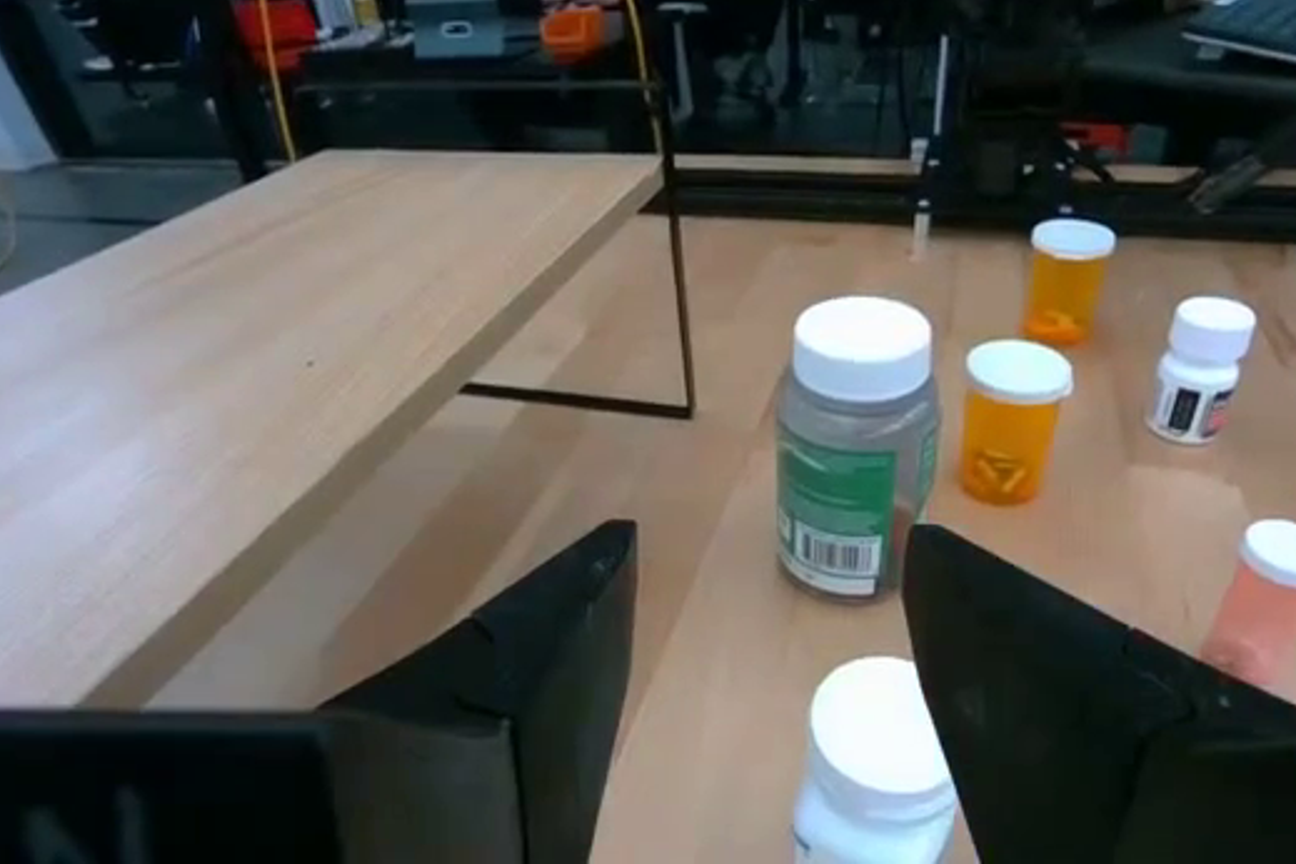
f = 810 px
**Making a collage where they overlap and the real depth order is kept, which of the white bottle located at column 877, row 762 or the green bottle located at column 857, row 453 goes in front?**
the white bottle

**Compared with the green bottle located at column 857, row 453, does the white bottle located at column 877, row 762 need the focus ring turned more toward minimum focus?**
yes

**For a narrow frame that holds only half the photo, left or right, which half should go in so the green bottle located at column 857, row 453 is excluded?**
left

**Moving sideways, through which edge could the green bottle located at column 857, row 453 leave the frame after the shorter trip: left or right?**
right

